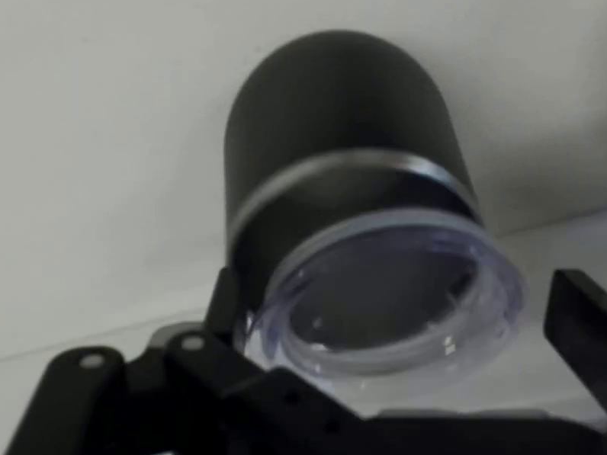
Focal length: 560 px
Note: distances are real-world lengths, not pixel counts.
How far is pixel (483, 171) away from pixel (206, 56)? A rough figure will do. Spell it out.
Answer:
Fifteen centimetres.
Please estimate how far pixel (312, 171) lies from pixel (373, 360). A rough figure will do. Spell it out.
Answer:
Seven centimetres.
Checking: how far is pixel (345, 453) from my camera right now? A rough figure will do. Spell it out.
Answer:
Eight centimetres.
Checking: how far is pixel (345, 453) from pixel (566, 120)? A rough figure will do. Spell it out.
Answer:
Twenty-three centimetres.
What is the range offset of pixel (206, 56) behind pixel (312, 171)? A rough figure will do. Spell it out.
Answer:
Seven centimetres.
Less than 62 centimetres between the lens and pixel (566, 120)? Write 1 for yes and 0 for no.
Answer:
1
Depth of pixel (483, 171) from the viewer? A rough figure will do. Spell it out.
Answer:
Twenty-eight centimetres.
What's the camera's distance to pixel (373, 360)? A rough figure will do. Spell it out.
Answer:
Twenty centimetres.
